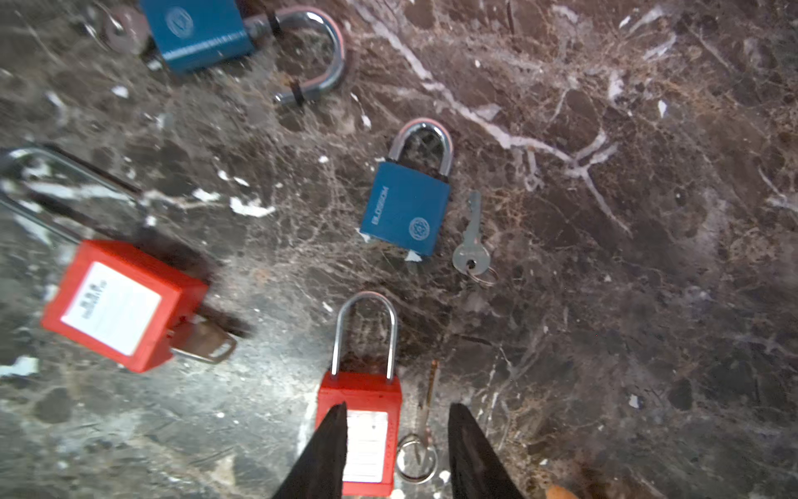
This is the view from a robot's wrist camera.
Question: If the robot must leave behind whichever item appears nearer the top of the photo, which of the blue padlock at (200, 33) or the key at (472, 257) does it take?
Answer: The key.

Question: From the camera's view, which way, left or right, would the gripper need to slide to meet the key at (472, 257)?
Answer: Right.

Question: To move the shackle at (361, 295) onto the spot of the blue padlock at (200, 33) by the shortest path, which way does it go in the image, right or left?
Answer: Left.

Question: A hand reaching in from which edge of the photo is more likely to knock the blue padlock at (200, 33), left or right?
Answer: Left.

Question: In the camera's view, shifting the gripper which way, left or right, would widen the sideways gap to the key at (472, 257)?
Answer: Left.

